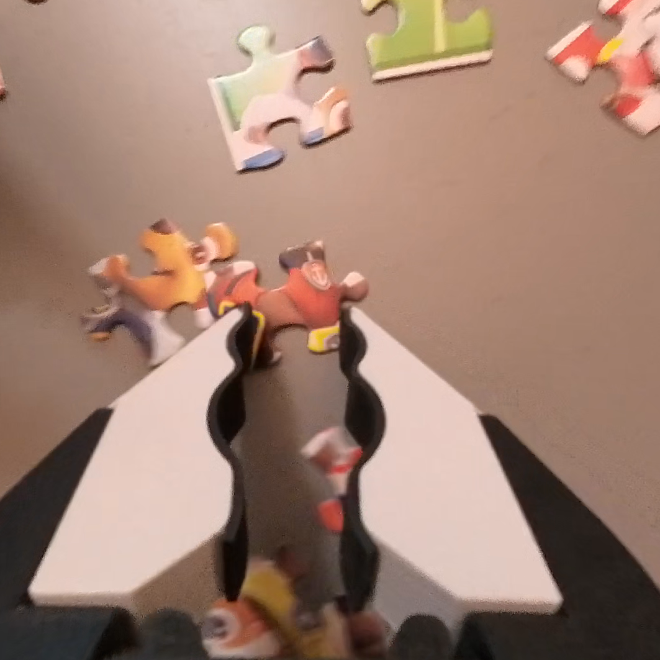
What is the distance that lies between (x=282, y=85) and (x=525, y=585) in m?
0.154

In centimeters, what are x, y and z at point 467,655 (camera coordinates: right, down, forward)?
(1.8, 4.2, 6.3)

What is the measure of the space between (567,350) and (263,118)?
0.118 metres

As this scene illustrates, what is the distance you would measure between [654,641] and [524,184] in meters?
0.130

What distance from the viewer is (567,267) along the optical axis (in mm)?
157

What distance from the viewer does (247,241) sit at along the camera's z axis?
0.161 metres

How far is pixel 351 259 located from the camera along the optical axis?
16.0 cm

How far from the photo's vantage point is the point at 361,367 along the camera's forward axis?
4.19 inches

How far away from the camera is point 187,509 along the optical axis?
72 mm

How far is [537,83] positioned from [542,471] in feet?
0.427

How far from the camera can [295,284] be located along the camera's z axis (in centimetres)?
15.9

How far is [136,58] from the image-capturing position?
0.168 meters

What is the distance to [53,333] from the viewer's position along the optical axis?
6.31 inches

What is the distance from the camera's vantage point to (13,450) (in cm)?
15.7

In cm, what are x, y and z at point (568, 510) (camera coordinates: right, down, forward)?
(3.5, 2.7, 7.6)

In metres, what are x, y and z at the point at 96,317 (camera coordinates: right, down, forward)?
(-0.077, -0.004, 0.160)
